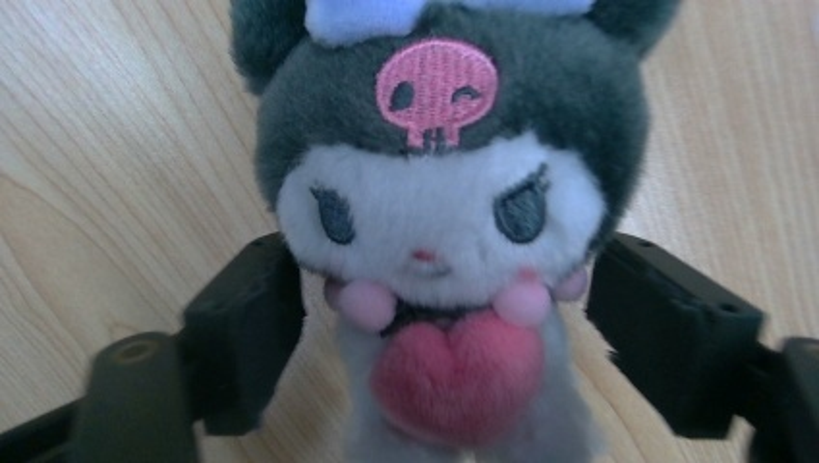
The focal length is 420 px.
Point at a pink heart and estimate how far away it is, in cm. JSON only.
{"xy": [456, 379], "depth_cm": 6.0}
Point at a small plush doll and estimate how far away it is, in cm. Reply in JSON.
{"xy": [452, 120], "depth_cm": 5.5}
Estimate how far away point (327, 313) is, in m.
0.124
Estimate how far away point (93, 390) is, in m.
0.055
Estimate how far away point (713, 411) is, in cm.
6.7
